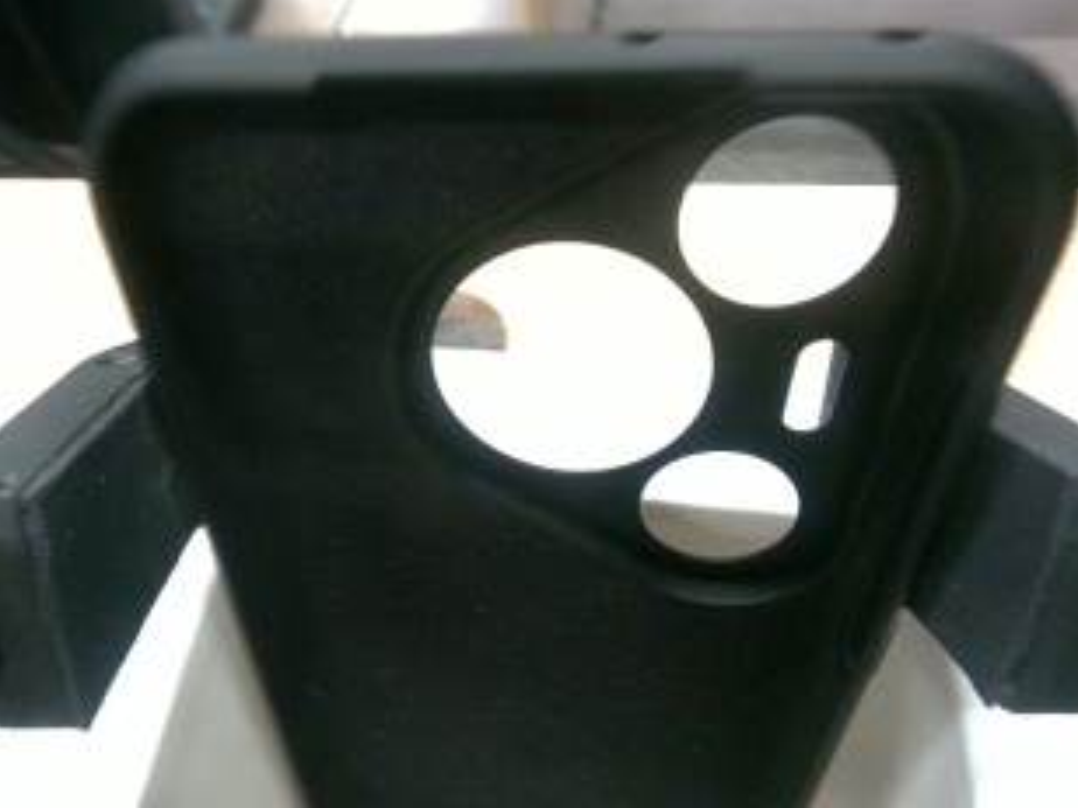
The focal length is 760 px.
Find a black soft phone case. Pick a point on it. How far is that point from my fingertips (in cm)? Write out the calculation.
Where the fingertips would meet: at (513, 446), depth ≈ 11.2 cm
Black soft phone case: at (512, 659), depth ≈ 9.1 cm
Forward = object depth − fingertip depth = 9.1 − 11.2 = -2.1 cm
Right of the fingertips ≈ -0.2 cm
Down from the fingertips ≈ 2.4 cm
Straight-line distance = √(forward² + right² + down²) = √((-2.1)² + (-0.2)² + 2.4²) = 3.2 cm
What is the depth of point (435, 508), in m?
0.082
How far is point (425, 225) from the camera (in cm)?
6.7
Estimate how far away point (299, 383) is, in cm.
7.6
